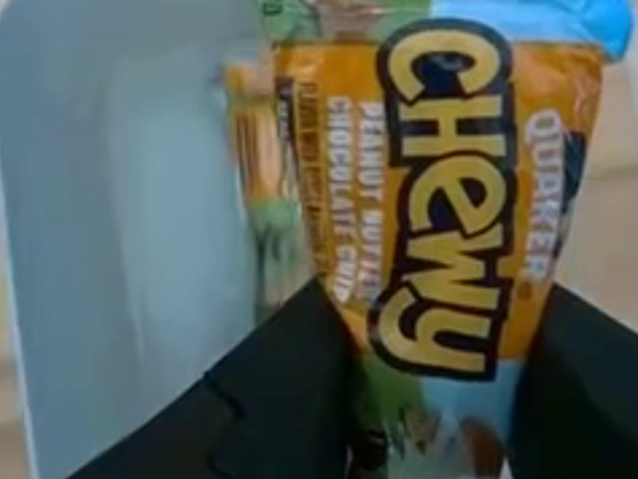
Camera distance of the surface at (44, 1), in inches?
The depth is 8.8in.

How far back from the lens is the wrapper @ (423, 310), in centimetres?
8.7cm from the camera.

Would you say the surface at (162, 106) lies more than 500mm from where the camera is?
no

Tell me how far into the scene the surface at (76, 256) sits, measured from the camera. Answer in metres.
0.258m from the camera.

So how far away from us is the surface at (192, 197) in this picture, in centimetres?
About 29.0cm.

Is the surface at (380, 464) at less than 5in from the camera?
yes

